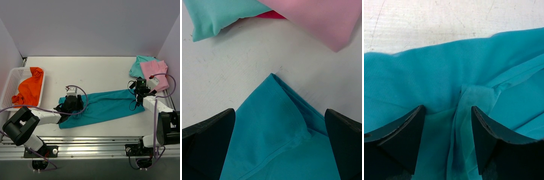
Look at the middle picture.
Query: How far in the gripper's pointing direction does the pink shirt at (322, 15) lie beyond the fingertips, in millimeters? Digits only.
Result: 96
Query: Would the tool's pointing direction hit within 18mm of the red cloth at (272, 15)? Reply YES or NO.
Result: NO
Query: Quick one: lateral offset from the jaws to the pink shirt at (322, 15), in millimeters?
Result: right: 53
